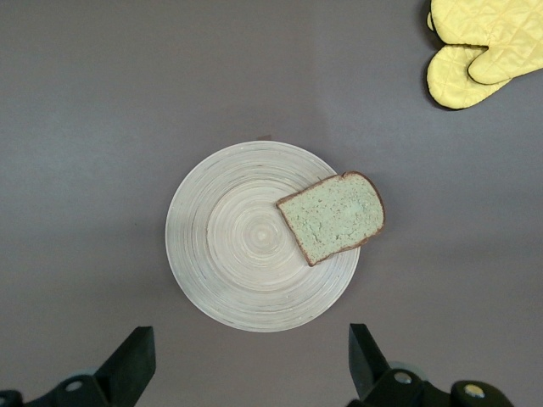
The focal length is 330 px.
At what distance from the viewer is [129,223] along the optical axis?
0.549 metres

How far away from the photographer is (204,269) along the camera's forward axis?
0.531 metres

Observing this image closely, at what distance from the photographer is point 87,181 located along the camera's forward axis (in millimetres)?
540

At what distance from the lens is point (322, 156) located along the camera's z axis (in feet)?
1.748

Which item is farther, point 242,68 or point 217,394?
point 217,394

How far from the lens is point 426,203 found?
53.3cm

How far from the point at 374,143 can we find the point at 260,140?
0.599 feet

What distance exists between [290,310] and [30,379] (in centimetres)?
48.2

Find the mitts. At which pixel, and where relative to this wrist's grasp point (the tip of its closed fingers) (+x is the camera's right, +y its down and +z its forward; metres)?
(479, 51), offset (0.321, -0.298, 0.328)

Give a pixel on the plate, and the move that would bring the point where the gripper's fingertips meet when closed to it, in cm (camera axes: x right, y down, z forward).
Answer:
[233, 246], offset (-5.5, 0.1, 37.0)

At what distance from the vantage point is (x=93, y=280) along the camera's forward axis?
1.832ft

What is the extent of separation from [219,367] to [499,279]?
0.499 metres

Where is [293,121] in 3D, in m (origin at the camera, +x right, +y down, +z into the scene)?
(0.030, -0.137, 0.527)

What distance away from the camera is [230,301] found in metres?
0.533

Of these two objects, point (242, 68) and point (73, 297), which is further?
point (73, 297)

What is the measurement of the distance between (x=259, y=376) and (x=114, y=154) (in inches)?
17.78

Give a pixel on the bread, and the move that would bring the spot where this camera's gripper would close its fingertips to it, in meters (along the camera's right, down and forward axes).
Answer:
(333, 217), offset (0.098, -0.047, 0.324)

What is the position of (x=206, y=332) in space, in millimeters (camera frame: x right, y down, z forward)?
(-117, 218, 569)

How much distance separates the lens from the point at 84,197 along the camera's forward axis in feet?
1.780
